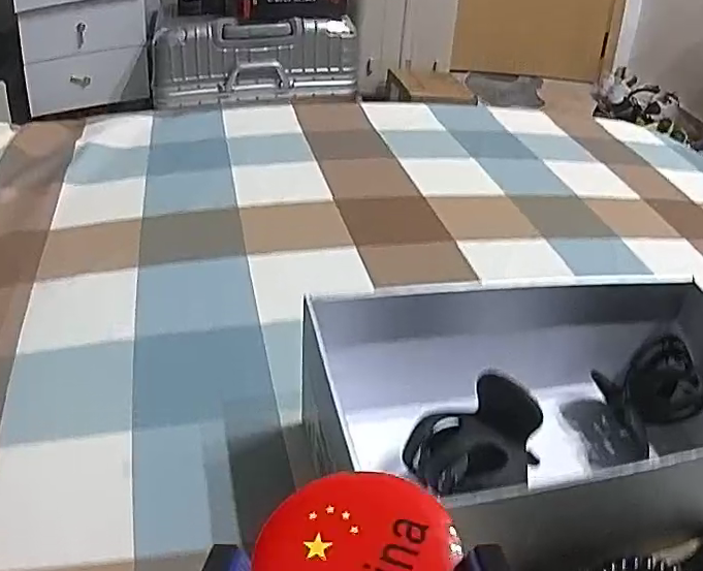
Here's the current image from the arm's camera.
can see the grey box - Yes
sensor-to-checked cloth near 107,424 distance - 256 mm
